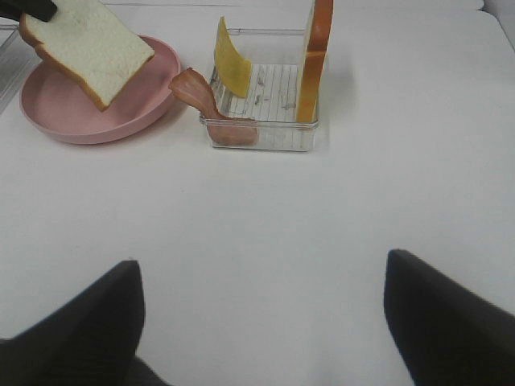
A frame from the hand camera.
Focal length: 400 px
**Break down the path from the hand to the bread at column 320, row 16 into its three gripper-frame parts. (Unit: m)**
right 0.069, up 0.079 and forward 0.329

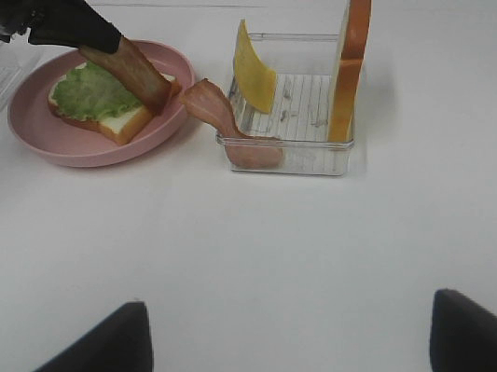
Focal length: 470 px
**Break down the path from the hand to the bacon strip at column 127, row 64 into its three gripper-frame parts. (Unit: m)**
left 0.150, up 0.037 and forward 0.395

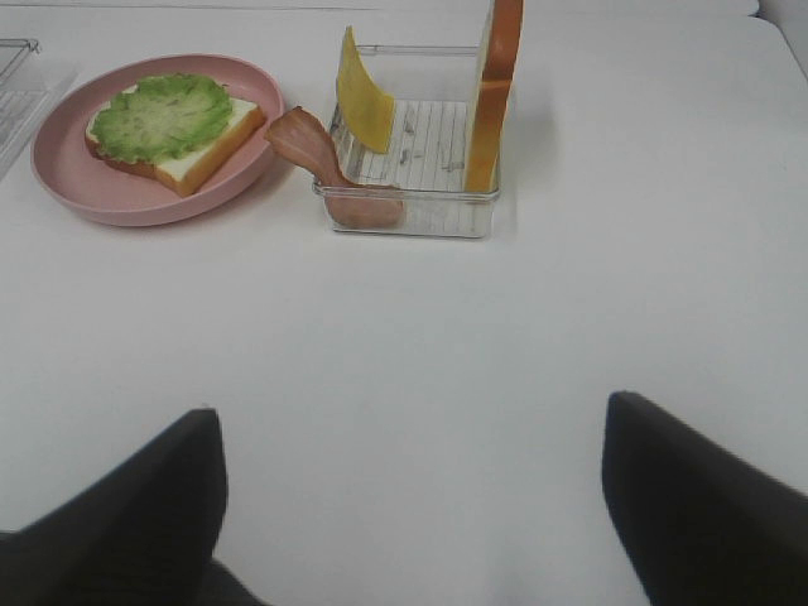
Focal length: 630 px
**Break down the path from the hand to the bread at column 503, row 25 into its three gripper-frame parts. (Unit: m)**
right 0.069, up 0.079 and forward 0.329

